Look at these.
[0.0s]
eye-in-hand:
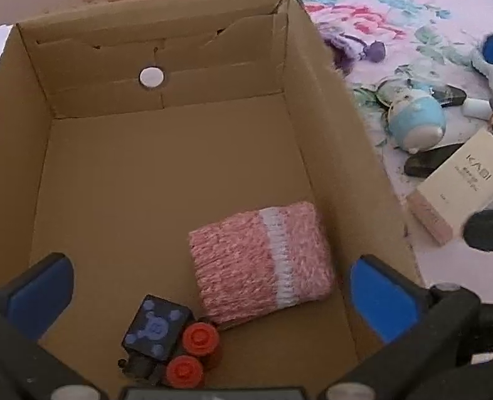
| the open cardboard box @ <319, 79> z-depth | 0.29 meters |
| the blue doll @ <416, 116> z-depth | 0.33 meters |
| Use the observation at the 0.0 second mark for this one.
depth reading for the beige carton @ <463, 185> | 0.29 meters |
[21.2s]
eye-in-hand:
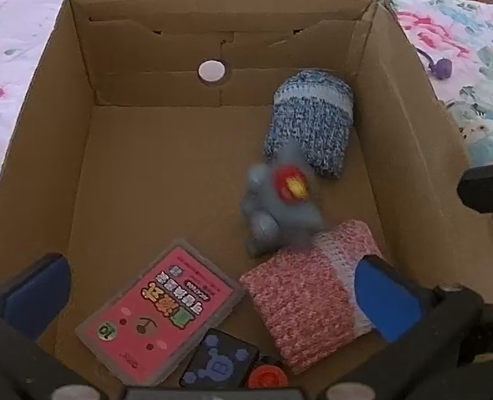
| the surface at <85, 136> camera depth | 0.33 meters |
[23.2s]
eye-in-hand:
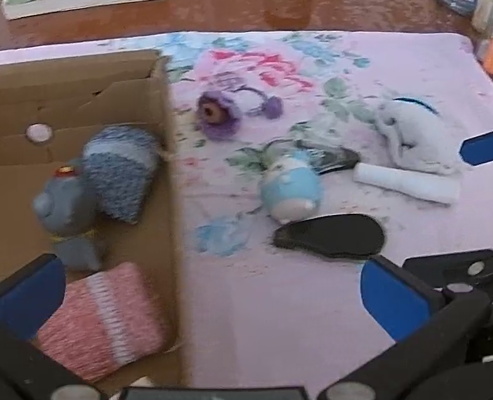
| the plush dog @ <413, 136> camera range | 0.38 meters |
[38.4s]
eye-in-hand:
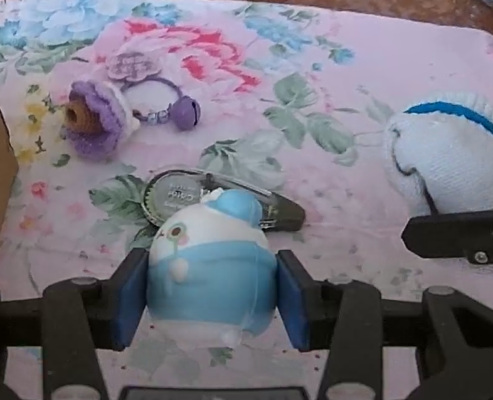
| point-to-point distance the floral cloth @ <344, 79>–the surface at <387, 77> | 0.04 meters |
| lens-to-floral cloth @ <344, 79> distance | 0.33 meters |
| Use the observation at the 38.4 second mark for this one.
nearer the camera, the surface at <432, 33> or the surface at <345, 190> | the surface at <345, 190> |
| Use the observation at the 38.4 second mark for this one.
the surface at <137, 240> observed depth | 0.24 meters |
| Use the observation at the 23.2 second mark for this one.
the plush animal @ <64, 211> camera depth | 0.29 meters |
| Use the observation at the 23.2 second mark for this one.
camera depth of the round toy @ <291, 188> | 0.34 meters |
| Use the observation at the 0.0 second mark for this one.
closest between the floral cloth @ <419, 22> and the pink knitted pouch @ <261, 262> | the pink knitted pouch |
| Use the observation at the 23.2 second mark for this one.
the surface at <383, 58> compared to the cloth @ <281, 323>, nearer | the cloth @ <281, 323> |
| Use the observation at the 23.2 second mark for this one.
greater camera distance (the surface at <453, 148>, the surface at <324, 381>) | the surface at <453, 148> |
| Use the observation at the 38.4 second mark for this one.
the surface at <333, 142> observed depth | 0.29 meters |
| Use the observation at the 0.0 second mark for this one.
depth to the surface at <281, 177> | 0.35 meters |
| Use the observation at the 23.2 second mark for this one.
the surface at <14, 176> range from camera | 0.38 meters |
